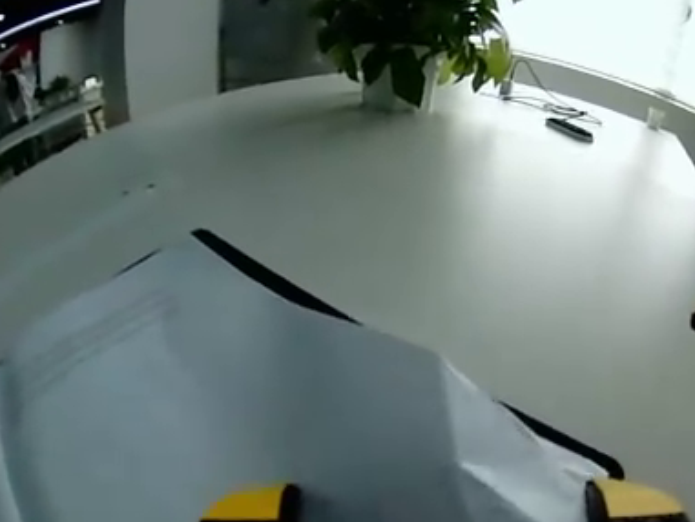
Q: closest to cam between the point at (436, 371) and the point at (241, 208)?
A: point at (436, 371)
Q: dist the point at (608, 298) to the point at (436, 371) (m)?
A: 0.149
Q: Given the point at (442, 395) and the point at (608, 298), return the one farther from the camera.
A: point at (608, 298)
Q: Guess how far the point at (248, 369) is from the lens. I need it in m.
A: 0.168
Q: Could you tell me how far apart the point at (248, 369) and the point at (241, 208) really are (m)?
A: 0.190
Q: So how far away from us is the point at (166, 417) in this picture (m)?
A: 0.145
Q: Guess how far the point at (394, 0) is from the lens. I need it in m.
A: 0.533
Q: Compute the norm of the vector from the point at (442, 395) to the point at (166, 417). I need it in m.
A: 0.119
